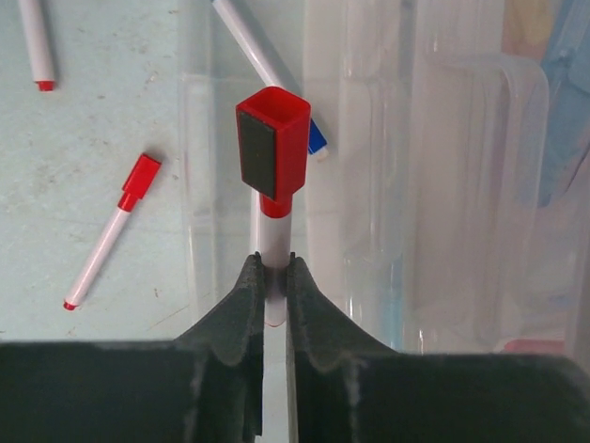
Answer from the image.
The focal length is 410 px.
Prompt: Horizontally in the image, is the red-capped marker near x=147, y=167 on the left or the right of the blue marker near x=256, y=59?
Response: Left

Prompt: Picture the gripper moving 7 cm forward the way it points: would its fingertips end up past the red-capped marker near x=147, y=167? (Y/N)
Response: N

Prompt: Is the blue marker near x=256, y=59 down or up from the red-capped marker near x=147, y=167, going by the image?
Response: Up

